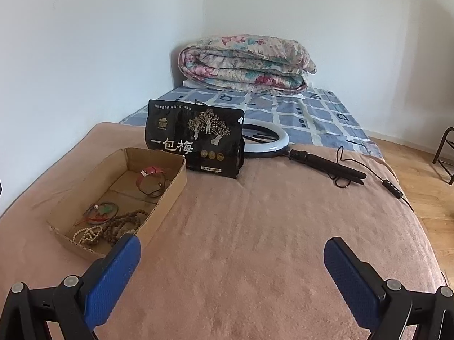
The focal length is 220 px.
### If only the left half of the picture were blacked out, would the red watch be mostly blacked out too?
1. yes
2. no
1.

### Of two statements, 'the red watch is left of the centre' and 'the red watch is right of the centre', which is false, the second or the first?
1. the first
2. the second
2.

